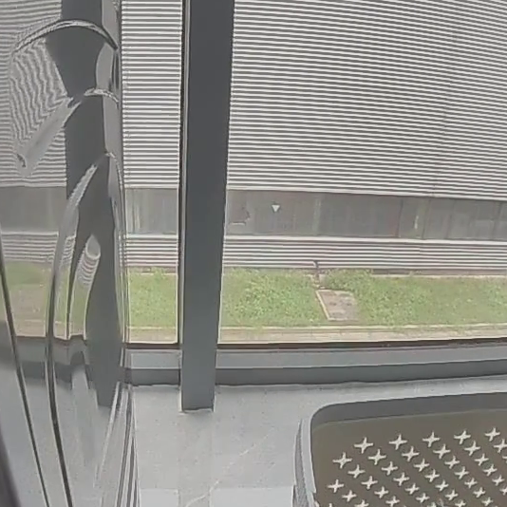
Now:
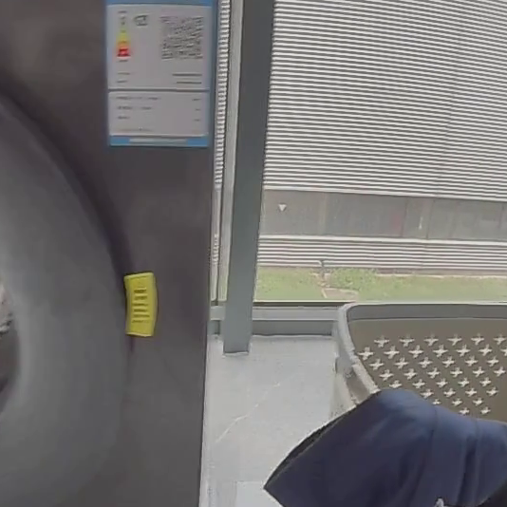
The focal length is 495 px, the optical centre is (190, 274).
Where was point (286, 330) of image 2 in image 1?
[256, 380]
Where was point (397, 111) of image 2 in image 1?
[391, 120]
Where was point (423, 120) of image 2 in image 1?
[423, 130]
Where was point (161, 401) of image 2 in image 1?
out of view
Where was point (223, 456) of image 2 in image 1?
out of view
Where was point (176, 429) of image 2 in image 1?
out of view
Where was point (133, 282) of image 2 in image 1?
out of view
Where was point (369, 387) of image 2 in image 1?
out of view
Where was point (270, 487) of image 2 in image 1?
out of view
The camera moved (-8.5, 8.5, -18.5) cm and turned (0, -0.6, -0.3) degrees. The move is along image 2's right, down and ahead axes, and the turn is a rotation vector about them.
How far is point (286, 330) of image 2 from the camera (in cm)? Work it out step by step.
Same point in image 1: (256, 380)
Lens distortion: small
Corrected for the turn = (256, 380) rotated by (0, 0.6, 0.3) degrees = (261, 381)
Parallax in y = 381 − 330 = 51 px
Pixels from centre = 381 − 274 = 107 px
Depth = (focal length × move down − pixels from centre × move ahead) / parallax = (495 × 8.5 − 107 × (-18.5)) / 51 = (4207.5 − (-1979.5)) / 51 = 6187 / 51 = 121.3 cm
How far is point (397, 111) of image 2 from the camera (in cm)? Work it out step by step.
Same point in image 1: (391, 120)
Lens distortion: too large to triangulate
Depth ≈ 106.9 cm
